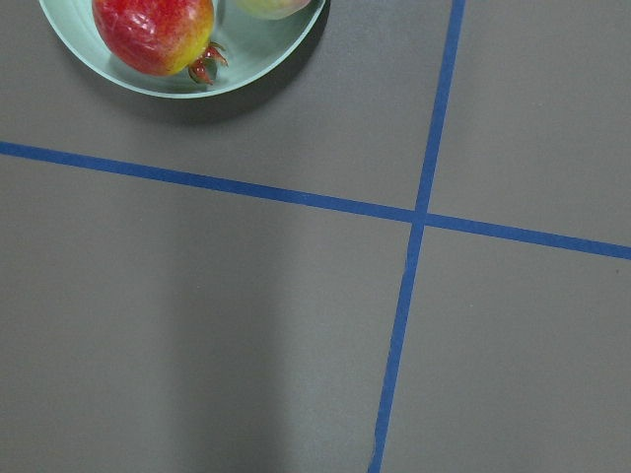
* **depth reading for the point at 429,32:** 14.1 inches
* **the point at 110,285 distance to camera:** 14.7 inches
* **the point at 529,169 observed depth:** 14.3 inches
